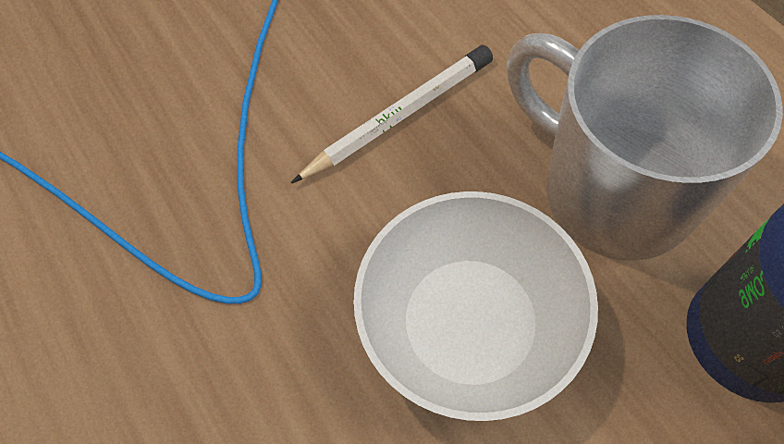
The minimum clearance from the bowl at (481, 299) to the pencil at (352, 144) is 5.7 centimeters.
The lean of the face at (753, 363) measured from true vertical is 0°.
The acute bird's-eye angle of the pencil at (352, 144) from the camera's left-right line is 38°.
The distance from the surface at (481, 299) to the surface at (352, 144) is 9.4 centimeters.
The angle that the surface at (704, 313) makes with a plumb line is 0°.
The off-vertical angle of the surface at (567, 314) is 32°.
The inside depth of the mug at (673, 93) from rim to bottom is 6.6 centimeters.
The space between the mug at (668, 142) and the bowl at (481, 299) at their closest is 1.3 centimeters.
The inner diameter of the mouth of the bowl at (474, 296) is 8.5 centimeters.
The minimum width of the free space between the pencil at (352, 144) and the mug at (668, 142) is 3.5 centimeters.
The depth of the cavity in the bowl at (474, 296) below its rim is 2.7 centimeters.
